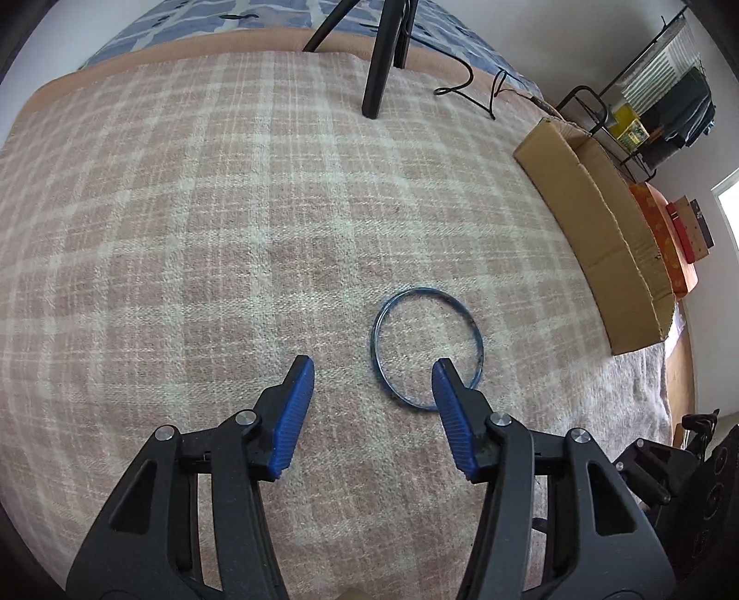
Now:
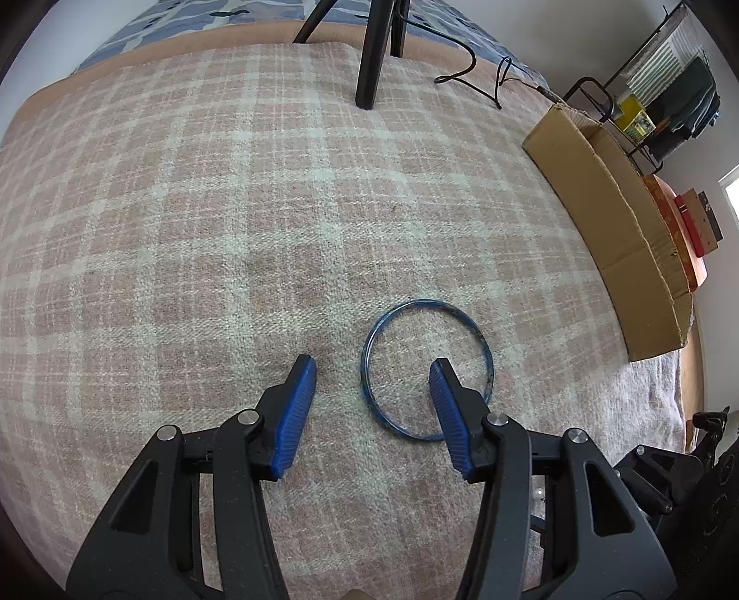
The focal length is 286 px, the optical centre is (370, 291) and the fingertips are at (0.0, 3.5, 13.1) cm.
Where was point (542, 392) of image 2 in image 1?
[527, 375]
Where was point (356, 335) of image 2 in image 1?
[366, 316]
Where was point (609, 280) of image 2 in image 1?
[591, 278]
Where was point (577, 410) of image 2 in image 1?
[561, 394]
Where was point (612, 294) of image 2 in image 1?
[593, 291]
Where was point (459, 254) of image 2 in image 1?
[453, 250]
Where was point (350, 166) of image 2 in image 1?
[359, 171]
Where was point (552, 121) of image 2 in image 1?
[541, 133]
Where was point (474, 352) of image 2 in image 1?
[466, 335]
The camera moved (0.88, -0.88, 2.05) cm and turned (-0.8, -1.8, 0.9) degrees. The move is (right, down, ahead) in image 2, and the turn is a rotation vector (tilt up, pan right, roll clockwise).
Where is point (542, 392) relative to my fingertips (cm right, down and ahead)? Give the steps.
In image 1: (527, 375)
Lens distortion: too large to triangulate
Estimated depth ~ 14.2 cm
Right of the camera ~ 10.4 cm
Down from the camera ~ 6.1 cm
Offset = (right, down, depth) - fingertips = (10.4, 6.1, 14.2) - (0.0, 3.5, 13.1) = (10.4, 2.6, 1.1) cm
Between the fingers? no
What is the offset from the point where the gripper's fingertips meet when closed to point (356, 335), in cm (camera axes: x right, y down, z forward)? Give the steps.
In image 1: (366, 316)
Lens distortion: small
With the camera's turn undone = (366, 316) rotated by (0.8, 1.8, -0.9) degrees = (375, 312)
Shift in y = 312 - 335 = -23 px
Pixels from centre = 312 - 291 = 21 px
Depth = (focal length * move down - pixels from centre * move ahead) / shift = (286 * (-0.88) - 21 * 2.05) / (-23) = (-251.68 - 43.05) / (-23) = -294.73 / (-23) = 12.8 cm
Right of the camera = (x - centre x) * depth / focal length = (356 - 370) * 12.8 / 286 = -0.6 cm
Down from the camera = (y - centre y) * depth / focal length = (335 - 291) * 12.8 / 286 = 2.0 cm
Offset = (right, down, depth) - fingertips = (-0.6, 2.0, 12.8) - (0.0, 3.5, 13.1) = (-0.6, -1.5, -0.3) cm
Between the fingers? maybe
